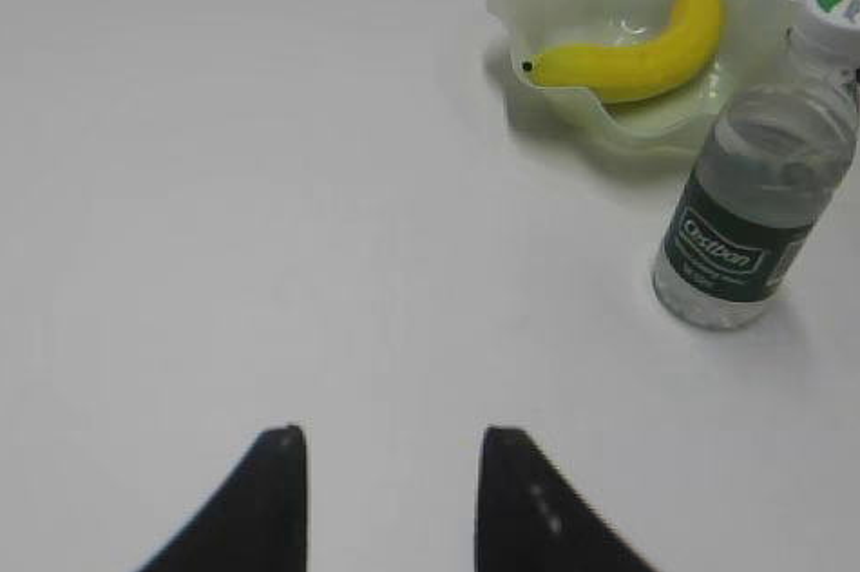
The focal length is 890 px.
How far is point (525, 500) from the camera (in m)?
0.095
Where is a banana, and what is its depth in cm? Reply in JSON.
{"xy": [627, 73], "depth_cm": 55.3}
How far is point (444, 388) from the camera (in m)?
0.427
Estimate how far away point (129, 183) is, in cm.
51.0
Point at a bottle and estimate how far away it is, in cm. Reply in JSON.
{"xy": [775, 158], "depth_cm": 38.4}
